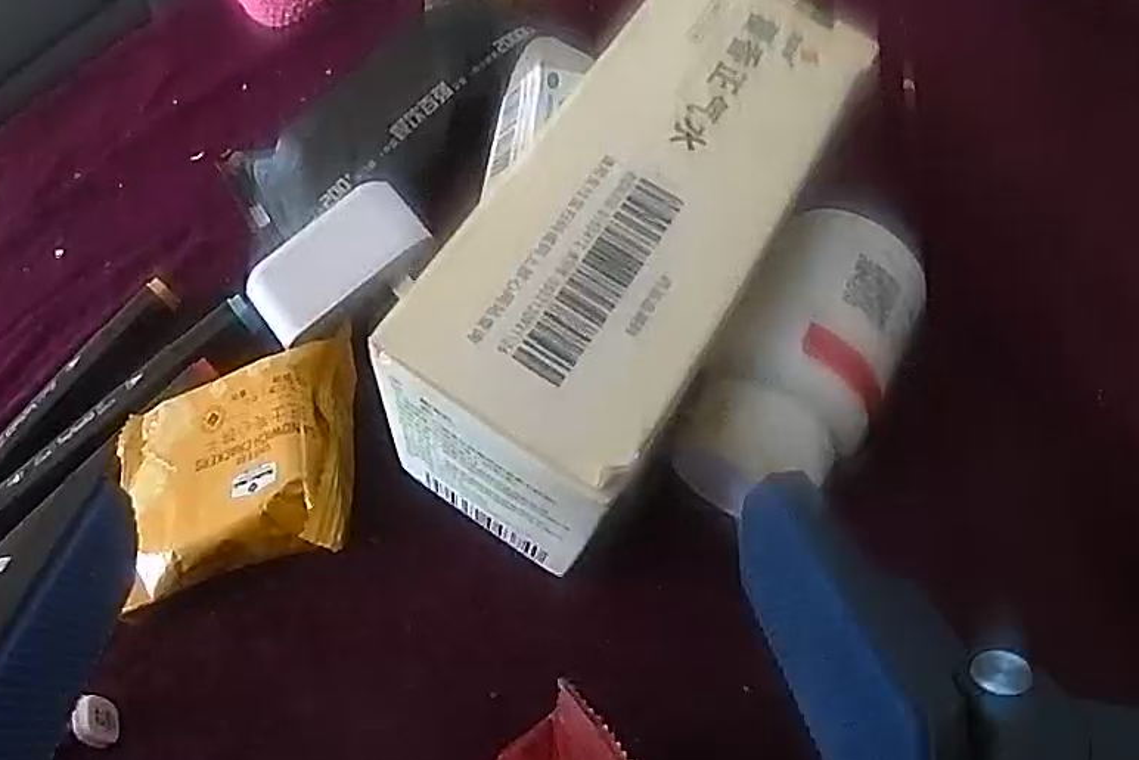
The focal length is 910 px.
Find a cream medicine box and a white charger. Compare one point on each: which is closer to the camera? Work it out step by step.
Cream medicine box: at (613, 254), depth ≈ 13.2 cm
White charger: at (332, 269), depth ≈ 23.5 cm
Depths: 13.2 < 23.5
Closer to the camera: cream medicine box
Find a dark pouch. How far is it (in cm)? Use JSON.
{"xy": [406, 136], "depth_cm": 28.3}
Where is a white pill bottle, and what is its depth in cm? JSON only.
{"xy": [804, 343], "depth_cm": 14.8}
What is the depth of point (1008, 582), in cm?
12.3
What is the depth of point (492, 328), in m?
0.13
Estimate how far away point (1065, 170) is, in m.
0.17
